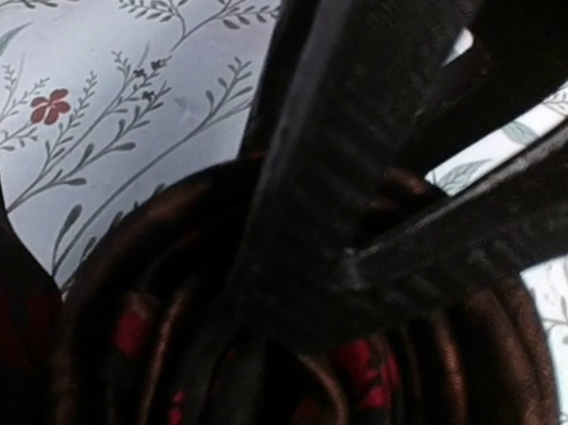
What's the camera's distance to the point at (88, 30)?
14.4 centimeters
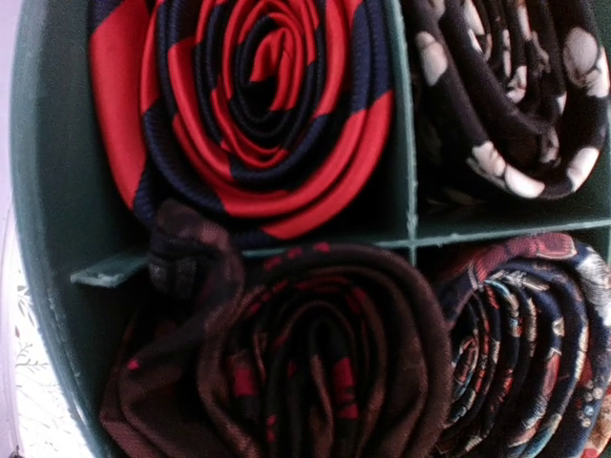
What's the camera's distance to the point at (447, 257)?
6.0 centimeters
